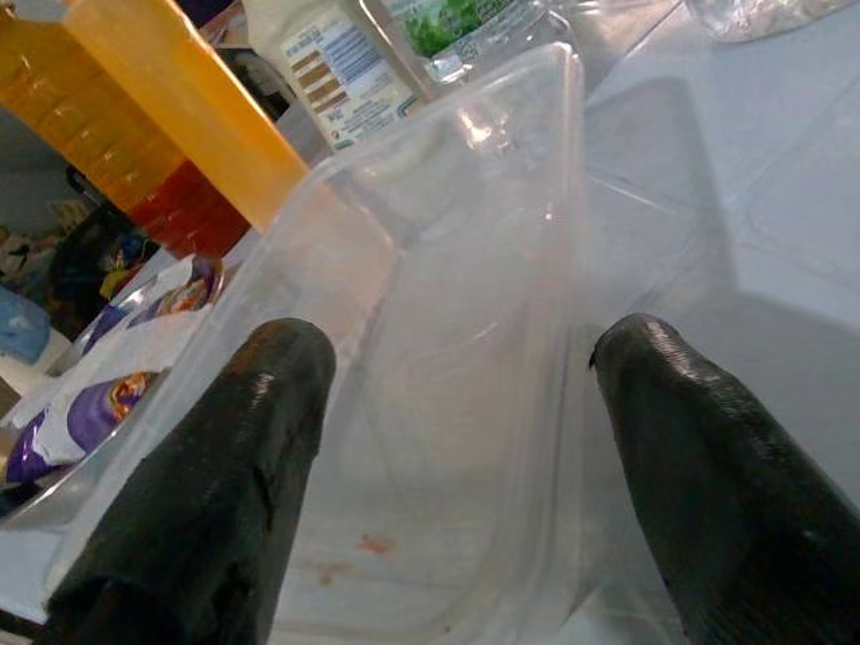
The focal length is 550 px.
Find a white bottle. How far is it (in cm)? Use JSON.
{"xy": [324, 46], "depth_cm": 23.8}
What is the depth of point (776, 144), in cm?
14.2
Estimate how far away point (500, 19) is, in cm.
19.8
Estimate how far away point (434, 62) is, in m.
0.215
